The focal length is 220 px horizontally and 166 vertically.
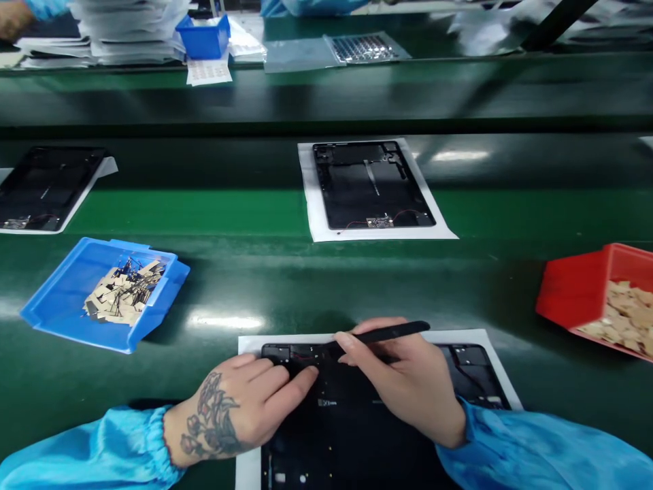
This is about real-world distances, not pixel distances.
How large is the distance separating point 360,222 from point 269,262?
0.162 metres

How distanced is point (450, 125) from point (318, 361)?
1.080 m

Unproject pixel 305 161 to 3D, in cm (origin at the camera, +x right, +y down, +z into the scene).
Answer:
(-4.0, -20.3, 39.7)

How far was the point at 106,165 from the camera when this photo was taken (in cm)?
30.4

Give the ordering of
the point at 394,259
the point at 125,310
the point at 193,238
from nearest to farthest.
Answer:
the point at 125,310 → the point at 193,238 → the point at 394,259

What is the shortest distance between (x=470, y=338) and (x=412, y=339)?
5.34 inches

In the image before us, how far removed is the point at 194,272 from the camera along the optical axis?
10.25 inches

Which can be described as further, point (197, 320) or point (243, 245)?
point (243, 245)

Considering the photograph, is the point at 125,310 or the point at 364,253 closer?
the point at 125,310

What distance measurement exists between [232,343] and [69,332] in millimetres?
183

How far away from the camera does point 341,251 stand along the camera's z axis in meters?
0.321

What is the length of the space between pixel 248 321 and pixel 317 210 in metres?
0.235

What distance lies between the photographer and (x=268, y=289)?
272mm

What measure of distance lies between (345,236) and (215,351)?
10.16 inches

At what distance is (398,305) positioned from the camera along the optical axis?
30.3 cm

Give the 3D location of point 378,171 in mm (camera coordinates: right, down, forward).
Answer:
(85, -171, 416)

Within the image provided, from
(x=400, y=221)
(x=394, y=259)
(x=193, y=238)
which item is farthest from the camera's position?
(x=400, y=221)

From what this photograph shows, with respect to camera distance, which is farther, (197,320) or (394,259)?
(394,259)

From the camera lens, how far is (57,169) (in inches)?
10.99

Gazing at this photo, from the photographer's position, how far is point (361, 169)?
0.412 meters

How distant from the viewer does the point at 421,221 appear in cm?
37.7

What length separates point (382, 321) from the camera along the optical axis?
21.1 centimetres

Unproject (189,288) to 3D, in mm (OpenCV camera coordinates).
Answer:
(-179, 78, 251)
